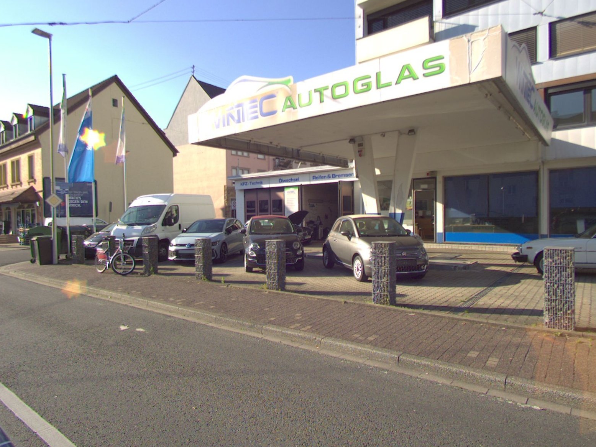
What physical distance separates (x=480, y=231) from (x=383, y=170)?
15.4 ft

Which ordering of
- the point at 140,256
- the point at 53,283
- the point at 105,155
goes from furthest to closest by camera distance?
1. the point at 105,155
2. the point at 140,256
3. the point at 53,283

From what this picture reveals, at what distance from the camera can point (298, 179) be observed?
2184 cm

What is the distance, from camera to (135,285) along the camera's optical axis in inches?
352

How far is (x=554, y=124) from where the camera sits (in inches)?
547

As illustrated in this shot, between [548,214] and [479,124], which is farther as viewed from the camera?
[548,214]

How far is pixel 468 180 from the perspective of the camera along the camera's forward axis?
53.2ft

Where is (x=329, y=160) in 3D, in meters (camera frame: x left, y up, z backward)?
(-1.40, 2.73, -17.04)

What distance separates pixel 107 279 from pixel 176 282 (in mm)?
2290

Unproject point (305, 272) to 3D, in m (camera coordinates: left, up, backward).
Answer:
(-0.18, -1.28, -10.28)

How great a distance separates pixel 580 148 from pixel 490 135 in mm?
3179

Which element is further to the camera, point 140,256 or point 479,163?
point 479,163

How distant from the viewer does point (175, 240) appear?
39.4 ft

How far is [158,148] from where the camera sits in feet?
112

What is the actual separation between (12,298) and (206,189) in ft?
115

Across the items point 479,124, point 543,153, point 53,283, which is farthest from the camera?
point 543,153

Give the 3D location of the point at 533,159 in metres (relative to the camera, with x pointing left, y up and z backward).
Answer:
(-8.42, 2.24, -14.23)

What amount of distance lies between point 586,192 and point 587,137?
6.28 feet

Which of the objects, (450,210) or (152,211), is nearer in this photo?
(152,211)

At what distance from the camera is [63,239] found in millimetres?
16186

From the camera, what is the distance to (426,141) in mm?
13716

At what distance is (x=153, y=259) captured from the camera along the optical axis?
10.6m

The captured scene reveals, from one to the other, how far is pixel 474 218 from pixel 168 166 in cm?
2737
